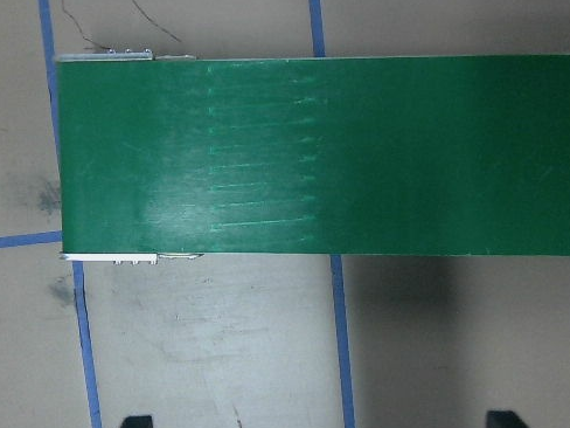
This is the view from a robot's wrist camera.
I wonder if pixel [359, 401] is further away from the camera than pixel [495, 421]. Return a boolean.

True

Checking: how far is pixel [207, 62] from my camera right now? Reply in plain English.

About 41.6 cm.

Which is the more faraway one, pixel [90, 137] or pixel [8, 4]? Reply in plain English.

I'd go with pixel [8, 4].

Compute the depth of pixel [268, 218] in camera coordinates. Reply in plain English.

42.0 cm.

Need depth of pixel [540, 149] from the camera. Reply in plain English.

The camera is 41.3 cm from pixel [540, 149].

